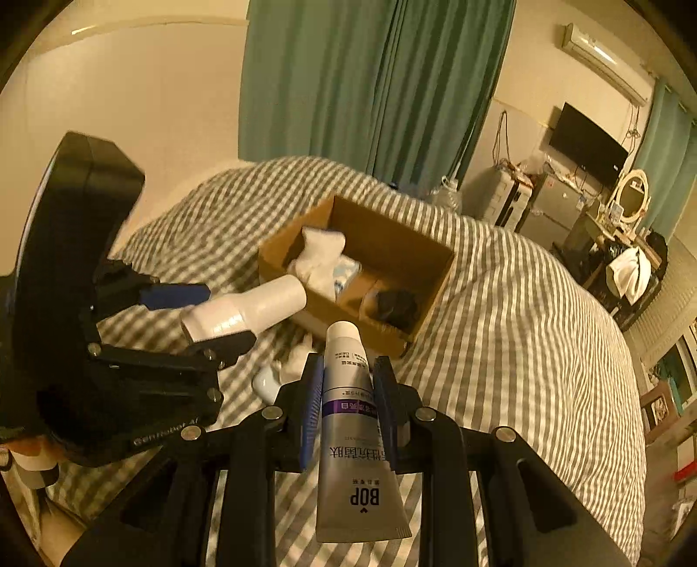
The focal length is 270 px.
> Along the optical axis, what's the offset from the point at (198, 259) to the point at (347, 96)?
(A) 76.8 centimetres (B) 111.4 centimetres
B
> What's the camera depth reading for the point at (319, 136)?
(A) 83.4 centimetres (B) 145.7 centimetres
B
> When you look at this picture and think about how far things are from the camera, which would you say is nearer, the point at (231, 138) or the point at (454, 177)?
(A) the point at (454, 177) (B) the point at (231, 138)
B
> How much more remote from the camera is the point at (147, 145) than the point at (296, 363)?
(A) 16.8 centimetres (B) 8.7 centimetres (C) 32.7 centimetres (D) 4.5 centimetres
A
